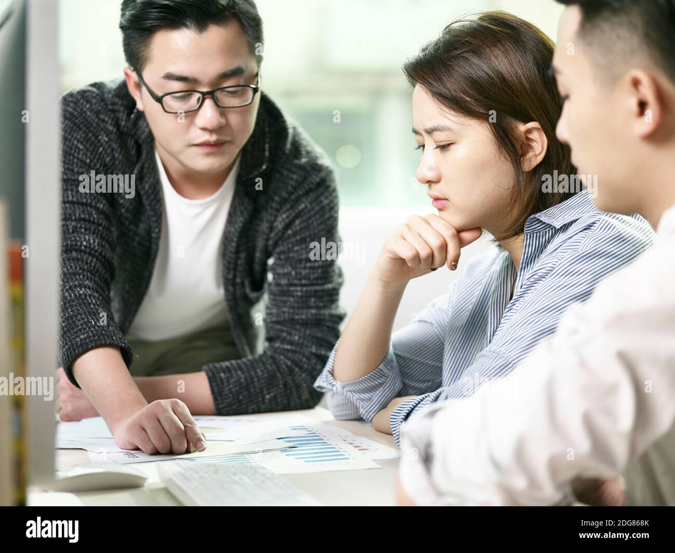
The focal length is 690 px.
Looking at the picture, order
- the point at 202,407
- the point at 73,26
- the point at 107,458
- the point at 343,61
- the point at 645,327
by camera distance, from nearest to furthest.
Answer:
the point at 645,327
the point at 107,458
the point at 202,407
the point at 73,26
the point at 343,61

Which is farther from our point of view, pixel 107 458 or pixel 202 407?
pixel 202 407

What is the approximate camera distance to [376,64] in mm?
4391

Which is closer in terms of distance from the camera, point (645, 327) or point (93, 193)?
point (645, 327)

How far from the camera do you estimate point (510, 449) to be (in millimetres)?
595

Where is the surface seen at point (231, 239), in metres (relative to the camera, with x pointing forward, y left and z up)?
(1.54, 0.23, 0.08)

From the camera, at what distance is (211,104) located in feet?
4.45

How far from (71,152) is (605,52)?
107 centimetres

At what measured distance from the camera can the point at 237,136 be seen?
1423 mm

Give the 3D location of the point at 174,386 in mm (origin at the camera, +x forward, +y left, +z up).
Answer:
(1344, 317, -212)

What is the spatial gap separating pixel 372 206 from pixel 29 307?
1.63 m

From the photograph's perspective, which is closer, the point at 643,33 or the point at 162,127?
the point at 643,33

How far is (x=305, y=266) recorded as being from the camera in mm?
1503

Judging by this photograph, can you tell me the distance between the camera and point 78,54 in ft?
11.5

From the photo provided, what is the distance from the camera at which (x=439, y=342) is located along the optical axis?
137 centimetres

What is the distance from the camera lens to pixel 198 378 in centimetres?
136

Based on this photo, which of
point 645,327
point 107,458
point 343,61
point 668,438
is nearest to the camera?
point 645,327

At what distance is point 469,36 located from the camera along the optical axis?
3.87 feet

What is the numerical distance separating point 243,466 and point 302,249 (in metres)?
0.67

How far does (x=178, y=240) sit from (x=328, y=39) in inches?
120

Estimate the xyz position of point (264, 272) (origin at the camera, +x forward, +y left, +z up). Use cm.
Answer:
(162, 17, 1)

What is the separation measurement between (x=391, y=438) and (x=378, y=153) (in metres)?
3.11

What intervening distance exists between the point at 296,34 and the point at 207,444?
11.7 ft
